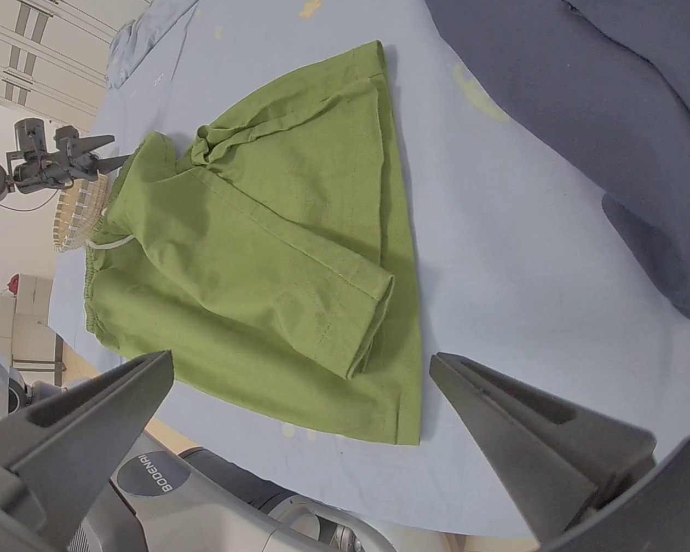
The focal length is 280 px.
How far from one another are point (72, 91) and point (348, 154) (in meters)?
2.31

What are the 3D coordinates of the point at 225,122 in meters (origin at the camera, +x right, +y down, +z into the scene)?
(-0.117, -0.150, 0.239)

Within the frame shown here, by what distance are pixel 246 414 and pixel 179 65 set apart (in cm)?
58.6

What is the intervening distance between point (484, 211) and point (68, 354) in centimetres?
382.6

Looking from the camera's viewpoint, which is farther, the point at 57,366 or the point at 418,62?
the point at 57,366

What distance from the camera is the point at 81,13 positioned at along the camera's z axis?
2.043 feet

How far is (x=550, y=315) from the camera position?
0.406 feet

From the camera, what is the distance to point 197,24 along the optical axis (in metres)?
0.39

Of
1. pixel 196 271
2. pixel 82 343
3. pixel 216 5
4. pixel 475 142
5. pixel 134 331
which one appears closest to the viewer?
pixel 475 142

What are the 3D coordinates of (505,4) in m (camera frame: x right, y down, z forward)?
(0.116, -0.167, 0.123)

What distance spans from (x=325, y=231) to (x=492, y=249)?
0.325 feet

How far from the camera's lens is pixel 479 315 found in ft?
0.46

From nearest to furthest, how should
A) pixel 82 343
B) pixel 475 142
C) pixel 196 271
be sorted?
pixel 475 142 → pixel 196 271 → pixel 82 343

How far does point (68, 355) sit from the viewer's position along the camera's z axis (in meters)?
2.24

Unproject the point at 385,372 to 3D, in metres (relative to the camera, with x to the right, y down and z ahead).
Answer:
(0.023, 0.053, 0.156)

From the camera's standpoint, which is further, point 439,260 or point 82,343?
point 82,343

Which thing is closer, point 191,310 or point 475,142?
point 475,142

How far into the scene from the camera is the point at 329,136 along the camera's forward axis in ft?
0.62

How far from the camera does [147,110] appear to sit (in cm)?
43.3

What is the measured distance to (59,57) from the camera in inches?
31.64

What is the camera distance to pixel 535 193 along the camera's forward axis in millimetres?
129

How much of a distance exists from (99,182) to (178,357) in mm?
502

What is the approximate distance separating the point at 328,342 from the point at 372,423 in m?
0.05
